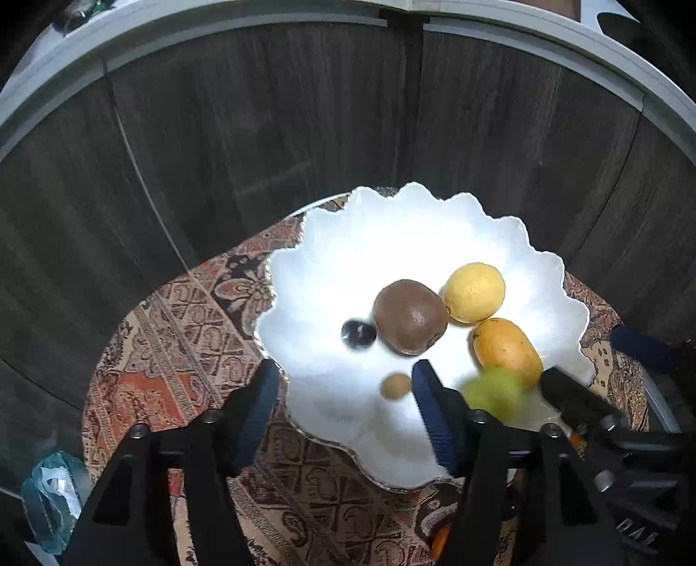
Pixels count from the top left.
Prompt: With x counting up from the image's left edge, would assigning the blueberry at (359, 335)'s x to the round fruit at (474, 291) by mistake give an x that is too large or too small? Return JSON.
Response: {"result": "too small"}

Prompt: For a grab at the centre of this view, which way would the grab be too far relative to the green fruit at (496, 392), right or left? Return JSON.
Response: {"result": "left"}

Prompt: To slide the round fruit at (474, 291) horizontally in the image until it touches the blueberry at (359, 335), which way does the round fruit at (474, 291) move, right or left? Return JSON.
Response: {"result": "left"}

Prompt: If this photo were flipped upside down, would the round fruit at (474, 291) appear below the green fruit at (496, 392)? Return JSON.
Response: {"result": "yes"}

